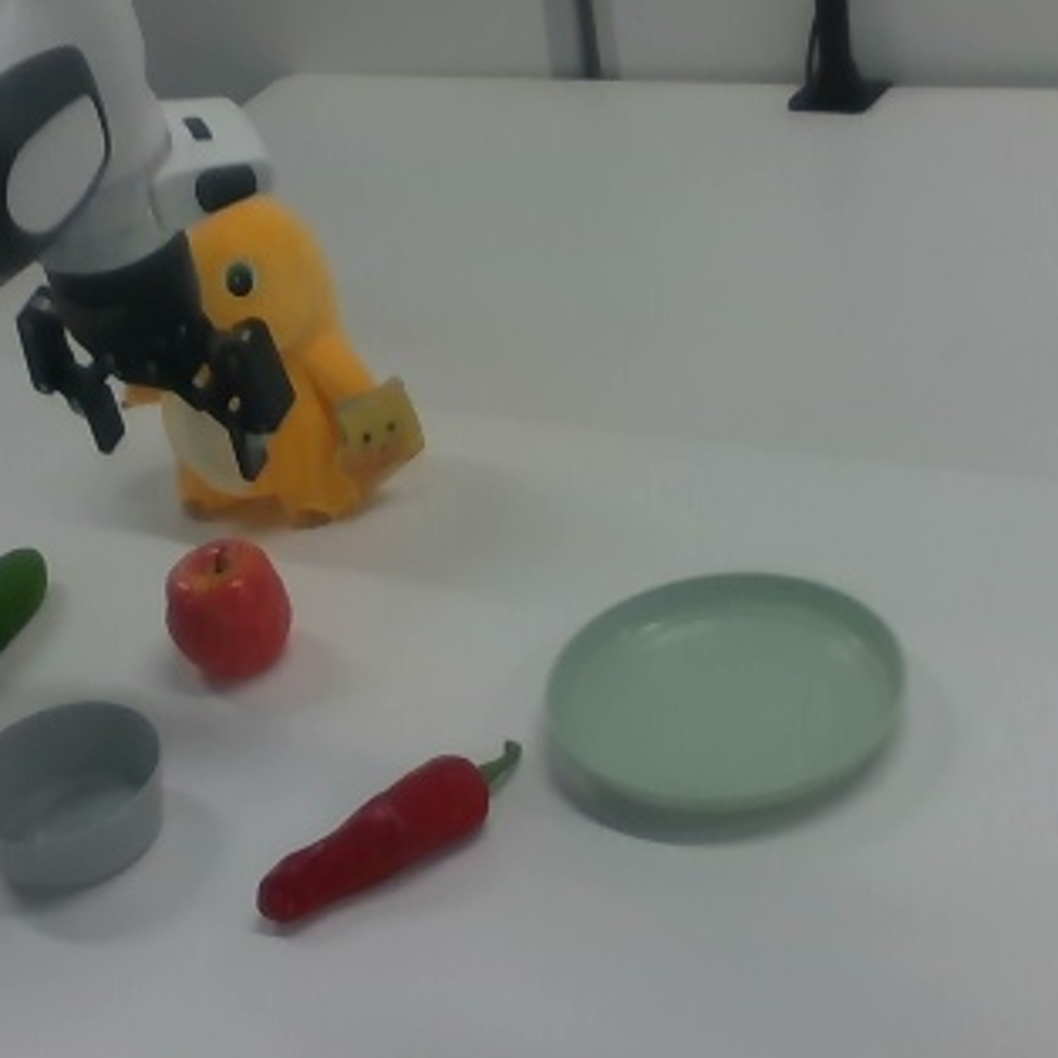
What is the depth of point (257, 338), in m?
1.062
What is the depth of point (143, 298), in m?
1.027
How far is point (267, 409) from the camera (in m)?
1.076
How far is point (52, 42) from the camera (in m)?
0.900
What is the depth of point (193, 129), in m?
1.014
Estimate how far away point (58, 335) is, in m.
1.109
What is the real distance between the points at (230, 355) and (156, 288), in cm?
5.4
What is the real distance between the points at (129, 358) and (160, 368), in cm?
2.6
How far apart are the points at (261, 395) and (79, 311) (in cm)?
10.4
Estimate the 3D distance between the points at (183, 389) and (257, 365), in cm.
4.5
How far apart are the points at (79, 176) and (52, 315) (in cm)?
20.0
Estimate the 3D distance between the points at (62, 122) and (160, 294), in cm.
15.6
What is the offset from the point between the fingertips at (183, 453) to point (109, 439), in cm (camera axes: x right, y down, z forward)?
-4.3, -0.8, 0.7
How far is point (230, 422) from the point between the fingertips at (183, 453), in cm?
6.9
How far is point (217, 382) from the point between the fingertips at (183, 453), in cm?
7.6
